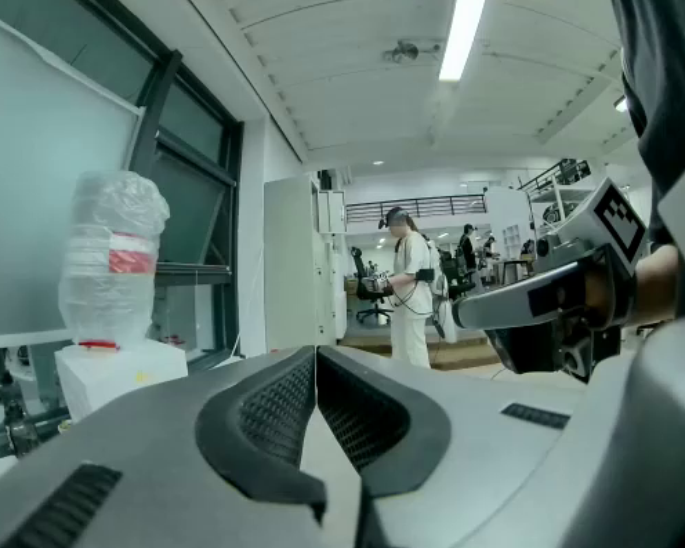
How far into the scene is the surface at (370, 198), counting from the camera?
4.21 metres.

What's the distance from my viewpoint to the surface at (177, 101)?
1.00 metres.

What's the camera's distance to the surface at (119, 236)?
0.34 metres.

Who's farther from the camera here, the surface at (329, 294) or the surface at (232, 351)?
The surface at (329, 294).

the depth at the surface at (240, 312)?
1.68 metres.

